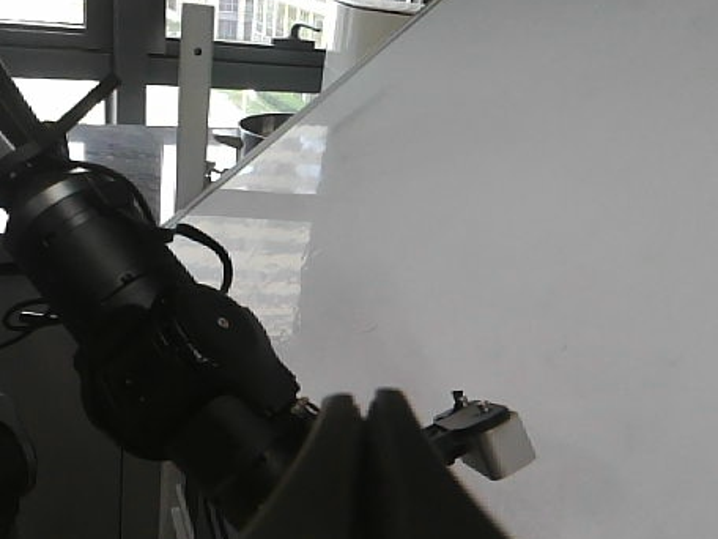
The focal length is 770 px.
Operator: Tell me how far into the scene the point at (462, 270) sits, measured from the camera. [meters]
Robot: About 0.568 meters.
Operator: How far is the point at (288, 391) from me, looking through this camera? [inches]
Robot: Looks like 13.6 inches.
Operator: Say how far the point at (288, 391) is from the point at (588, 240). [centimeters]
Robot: approx 25.2 centimeters
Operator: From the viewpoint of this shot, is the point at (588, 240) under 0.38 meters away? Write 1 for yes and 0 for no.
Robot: 0
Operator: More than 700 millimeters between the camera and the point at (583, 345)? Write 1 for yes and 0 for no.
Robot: 0
